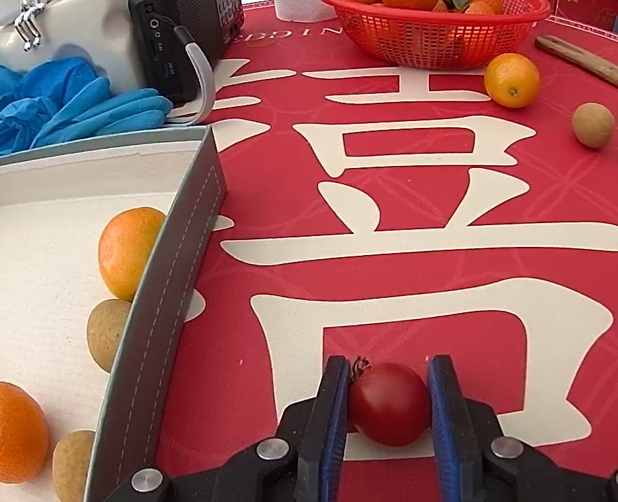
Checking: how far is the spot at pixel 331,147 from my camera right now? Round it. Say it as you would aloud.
Twenty-one centimetres.
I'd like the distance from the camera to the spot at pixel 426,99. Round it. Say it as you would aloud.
Twenty-three centimetres.
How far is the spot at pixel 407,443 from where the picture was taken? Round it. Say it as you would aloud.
Ten centimetres.
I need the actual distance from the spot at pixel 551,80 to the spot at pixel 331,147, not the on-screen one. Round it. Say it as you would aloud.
Seventeen centimetres.
